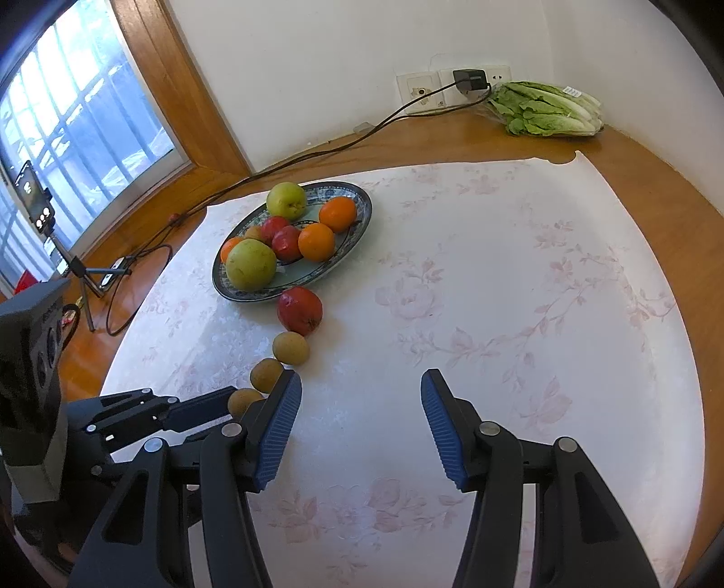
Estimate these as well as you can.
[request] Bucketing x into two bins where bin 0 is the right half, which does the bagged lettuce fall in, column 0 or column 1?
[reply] Column 0.
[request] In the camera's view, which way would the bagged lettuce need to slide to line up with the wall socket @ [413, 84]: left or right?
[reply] Left.
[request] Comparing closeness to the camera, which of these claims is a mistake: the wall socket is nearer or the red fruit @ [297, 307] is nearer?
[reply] The wall socket is nearer.
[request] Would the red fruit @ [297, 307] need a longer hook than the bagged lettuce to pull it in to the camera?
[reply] No.
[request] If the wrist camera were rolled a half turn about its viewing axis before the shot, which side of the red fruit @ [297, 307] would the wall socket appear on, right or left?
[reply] Left.
